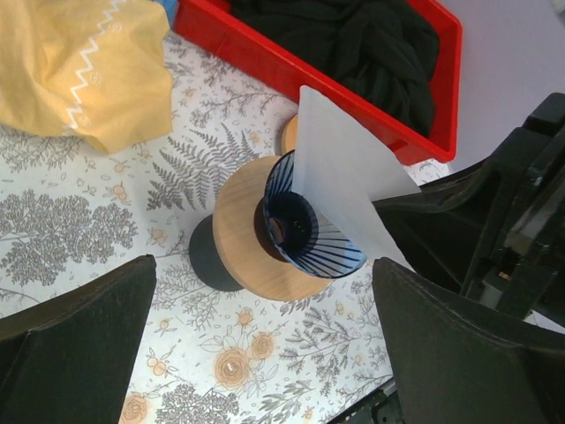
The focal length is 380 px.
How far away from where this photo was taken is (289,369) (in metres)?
0.436

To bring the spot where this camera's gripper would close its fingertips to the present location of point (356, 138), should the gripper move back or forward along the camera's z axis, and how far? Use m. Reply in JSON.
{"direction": "forward", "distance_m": 0.048}

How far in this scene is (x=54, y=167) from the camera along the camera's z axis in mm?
362

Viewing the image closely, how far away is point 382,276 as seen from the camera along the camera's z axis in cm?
13.9

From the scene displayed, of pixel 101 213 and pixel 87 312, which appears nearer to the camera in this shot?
pixel 87 312

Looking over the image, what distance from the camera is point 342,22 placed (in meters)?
0.554

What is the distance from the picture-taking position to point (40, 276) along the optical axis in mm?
334

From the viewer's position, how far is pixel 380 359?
0.505 m

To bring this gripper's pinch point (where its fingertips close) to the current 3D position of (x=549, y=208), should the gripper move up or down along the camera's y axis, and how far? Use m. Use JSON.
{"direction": "up", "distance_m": 0.021}

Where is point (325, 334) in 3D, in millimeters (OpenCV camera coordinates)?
(53, 152, 471)

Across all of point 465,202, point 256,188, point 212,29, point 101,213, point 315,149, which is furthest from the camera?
point 212,29

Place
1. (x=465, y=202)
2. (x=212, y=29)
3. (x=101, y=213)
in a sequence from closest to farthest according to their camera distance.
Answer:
(x=465, y=202) → (x=101, y=213) → (x=212, y=29)

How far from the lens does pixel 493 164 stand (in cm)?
13.0

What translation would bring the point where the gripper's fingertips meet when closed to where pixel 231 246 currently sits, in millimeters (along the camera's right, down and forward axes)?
(-31, 6, 132)

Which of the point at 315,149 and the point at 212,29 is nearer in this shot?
the point at 315,149

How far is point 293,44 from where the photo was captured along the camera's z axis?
20.17 inches

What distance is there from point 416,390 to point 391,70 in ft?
1.668

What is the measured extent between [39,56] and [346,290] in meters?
0.419

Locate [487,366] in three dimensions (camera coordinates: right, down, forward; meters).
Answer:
(0.040, 0.030, 0.074)

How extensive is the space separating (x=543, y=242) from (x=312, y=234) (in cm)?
21.2

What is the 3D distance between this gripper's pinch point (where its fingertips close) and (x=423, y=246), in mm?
93

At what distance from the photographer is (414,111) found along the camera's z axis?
1.868 ft

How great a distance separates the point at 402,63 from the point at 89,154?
0.424 metres

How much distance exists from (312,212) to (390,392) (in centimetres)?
31.7

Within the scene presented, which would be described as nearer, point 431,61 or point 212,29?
point 212,29

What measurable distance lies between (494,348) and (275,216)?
263 mm

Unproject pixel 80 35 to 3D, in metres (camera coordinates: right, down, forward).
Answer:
(-0.183, -0.159, 0.336)
